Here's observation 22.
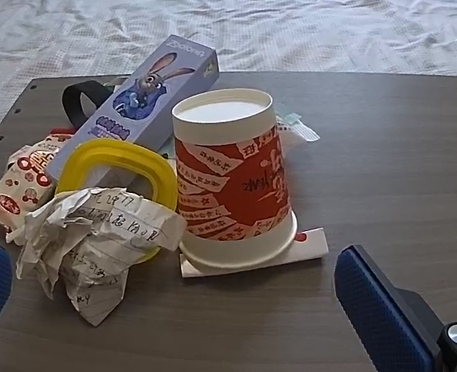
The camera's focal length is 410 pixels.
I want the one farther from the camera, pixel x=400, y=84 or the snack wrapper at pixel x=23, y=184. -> pixel x=400, y=84
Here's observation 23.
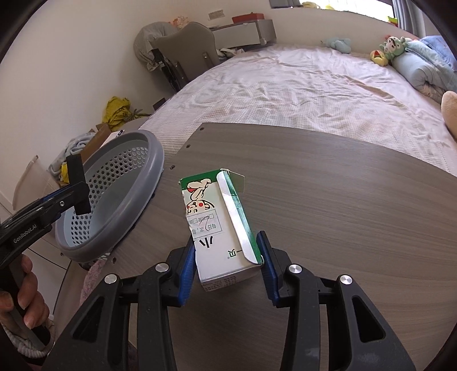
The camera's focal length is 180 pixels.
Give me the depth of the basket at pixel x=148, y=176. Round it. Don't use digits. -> eight inches
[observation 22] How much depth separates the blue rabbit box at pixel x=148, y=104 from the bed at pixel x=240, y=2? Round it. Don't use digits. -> nineteen inches
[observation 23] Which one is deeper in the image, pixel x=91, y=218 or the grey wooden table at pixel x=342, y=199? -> pixel x=91, y=218
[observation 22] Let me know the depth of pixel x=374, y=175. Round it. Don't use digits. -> eleven inches
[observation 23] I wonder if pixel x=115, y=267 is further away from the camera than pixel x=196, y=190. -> yes
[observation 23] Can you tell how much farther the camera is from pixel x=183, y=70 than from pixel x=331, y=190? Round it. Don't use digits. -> thirty-eight inches
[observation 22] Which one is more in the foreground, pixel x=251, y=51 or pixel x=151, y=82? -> pixel x=151, y=82
